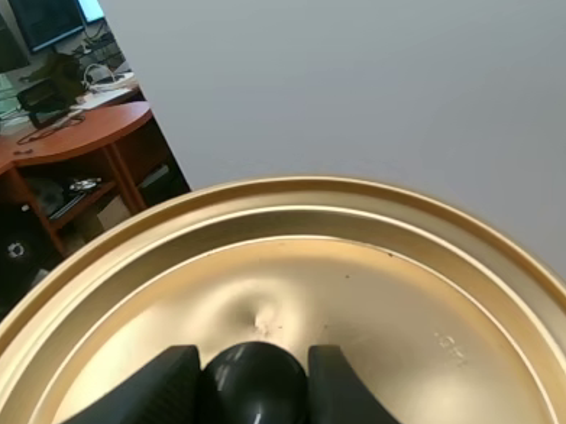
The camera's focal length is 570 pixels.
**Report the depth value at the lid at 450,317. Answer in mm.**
150 mm

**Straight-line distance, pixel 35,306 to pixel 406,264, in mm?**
108 mm

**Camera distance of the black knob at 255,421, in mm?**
104 mm

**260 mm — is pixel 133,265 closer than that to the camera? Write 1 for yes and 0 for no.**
1

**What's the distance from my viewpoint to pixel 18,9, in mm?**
2518 mm

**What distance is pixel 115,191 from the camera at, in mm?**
2420 mm

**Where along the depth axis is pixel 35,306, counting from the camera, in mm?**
166 mm

